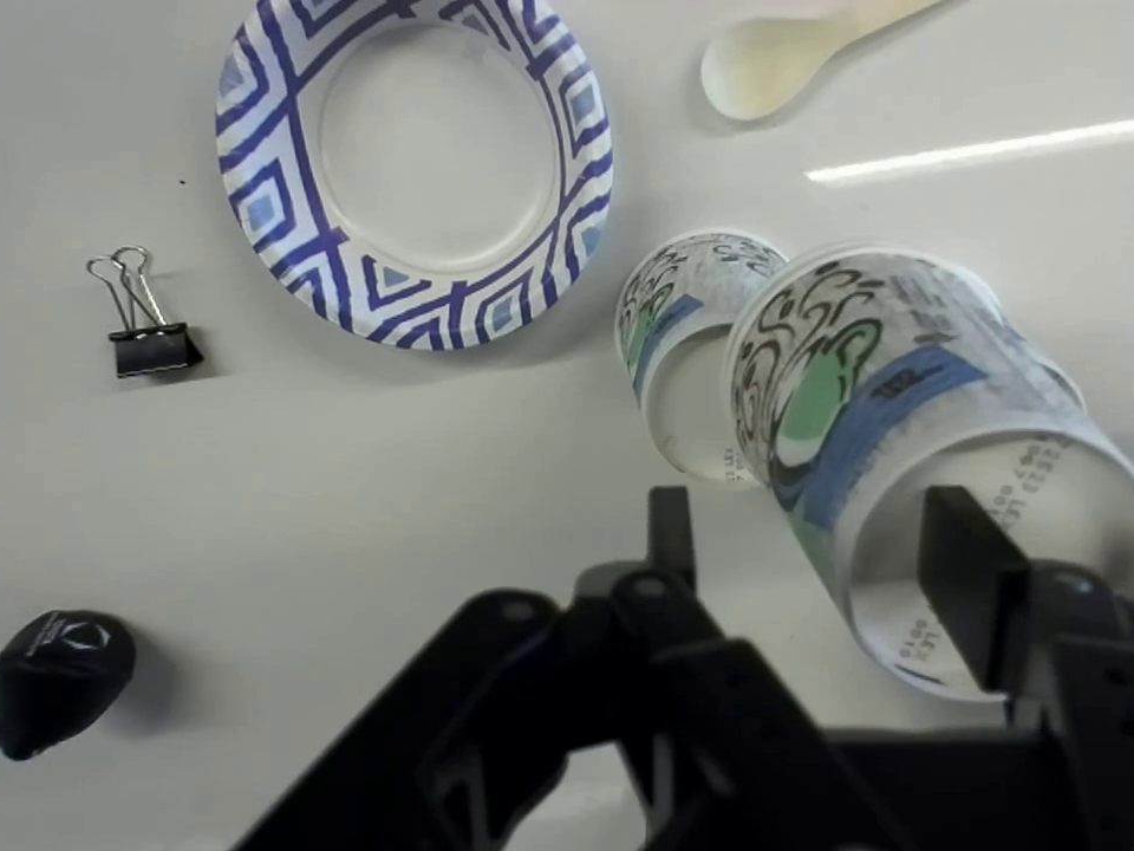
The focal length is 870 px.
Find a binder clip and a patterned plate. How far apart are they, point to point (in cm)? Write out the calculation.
Binder clip: pixel (152, 344), depth: about 38.3 cm
Patterned plate: pixel (419, 210), depth: about 37.1 cm
Difference in the image plane: about 13.3 cm
Depth difference = 38.3 - 37.1 = 1.2 cm
Straight-line distance = sqrt(difference in the image plane^2 + depth difference^2) = sqrt(13.3^2 + 1.2^2) = 13.4 cm
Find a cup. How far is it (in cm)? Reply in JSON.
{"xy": [698, 279], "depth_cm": 31.9}
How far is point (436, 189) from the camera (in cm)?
36.8
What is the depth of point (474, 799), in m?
0.097
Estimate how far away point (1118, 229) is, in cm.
37.7
